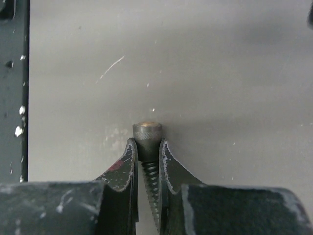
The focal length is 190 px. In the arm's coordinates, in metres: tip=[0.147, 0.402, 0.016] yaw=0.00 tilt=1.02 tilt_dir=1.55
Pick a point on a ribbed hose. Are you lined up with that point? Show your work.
Ribbed hose: pixel (150, 181)
Where the gripper would land if lowered vertically: (151, 145)
Error right in the picture ~ -0.001 m
Error up in the picture ~ -0.027 m
Picture right, in the arm's axes = (cos(yaw), sin(yaw)) = (cos(0.00), sin(0.00)) = (1.000, 0.000)
Picture up, in the arm's axes = (-sin(yaw), cos(yaw)) = (0.000, 1.000)
Move = error right * picture right + error up * picture up = -0.001 * (1.000, 0.000) + (-0.027) * (0.000, 1.000) = (-0.001, -0.027) m
Goal = tip + move = (0.147, 0.402) + (-0.001, -0.027) = (0.146, 0.375) m
Length of the move = sqrt((-0.001)**2 + (-0.027)**2) = 0.027 m
Lined up (within 0.02 m)? 0.027 >= 0.02, so no
